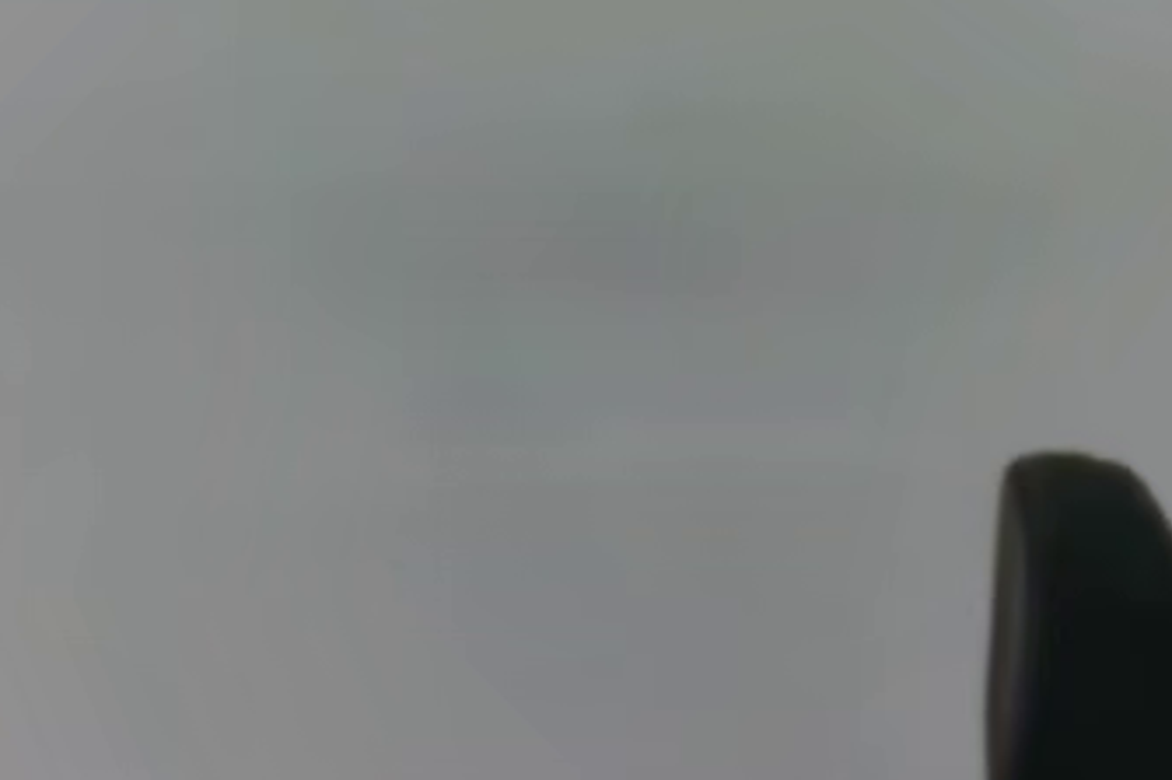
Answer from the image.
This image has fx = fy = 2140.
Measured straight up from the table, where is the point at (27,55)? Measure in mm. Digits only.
0
